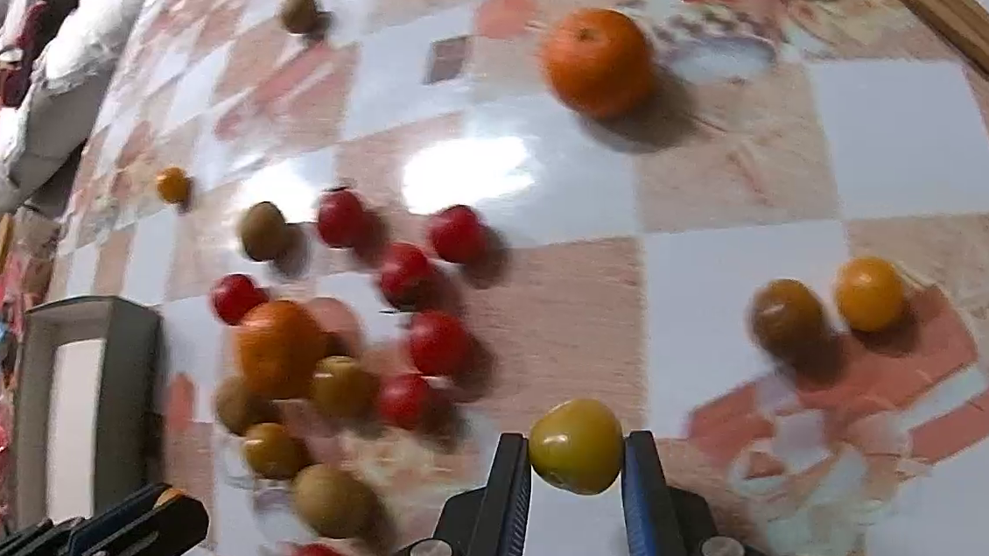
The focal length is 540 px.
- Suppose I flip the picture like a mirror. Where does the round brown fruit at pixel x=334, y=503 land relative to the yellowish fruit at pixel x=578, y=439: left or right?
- right
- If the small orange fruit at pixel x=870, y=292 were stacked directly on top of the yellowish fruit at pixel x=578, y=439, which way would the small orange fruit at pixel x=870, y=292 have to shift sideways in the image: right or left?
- left
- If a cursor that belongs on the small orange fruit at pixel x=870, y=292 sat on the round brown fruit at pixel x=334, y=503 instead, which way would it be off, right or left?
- left
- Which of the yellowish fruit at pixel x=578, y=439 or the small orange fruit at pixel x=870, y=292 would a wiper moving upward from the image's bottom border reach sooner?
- the yellowish fruit
